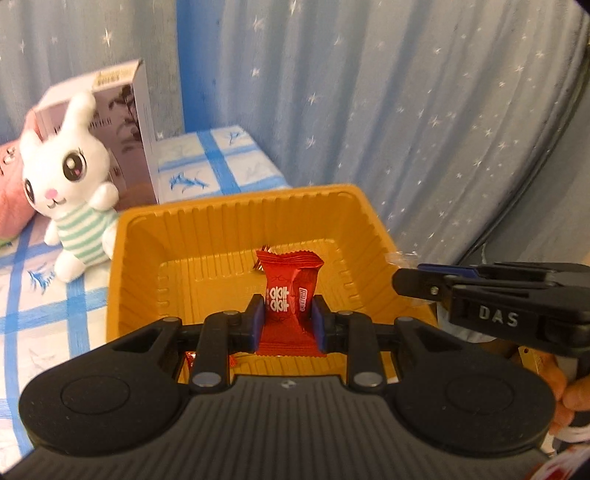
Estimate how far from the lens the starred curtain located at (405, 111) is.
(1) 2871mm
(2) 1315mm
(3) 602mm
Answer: (3)
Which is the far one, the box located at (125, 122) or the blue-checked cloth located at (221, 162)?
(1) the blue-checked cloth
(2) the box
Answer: (1)
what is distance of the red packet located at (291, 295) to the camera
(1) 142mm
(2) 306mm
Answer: (1)
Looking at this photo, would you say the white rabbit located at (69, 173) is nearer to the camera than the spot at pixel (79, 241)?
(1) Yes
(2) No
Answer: (1)
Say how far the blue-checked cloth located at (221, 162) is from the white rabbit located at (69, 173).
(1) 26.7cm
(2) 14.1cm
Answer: (1)
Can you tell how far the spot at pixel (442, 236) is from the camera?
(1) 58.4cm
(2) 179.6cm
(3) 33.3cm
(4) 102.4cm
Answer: (4)
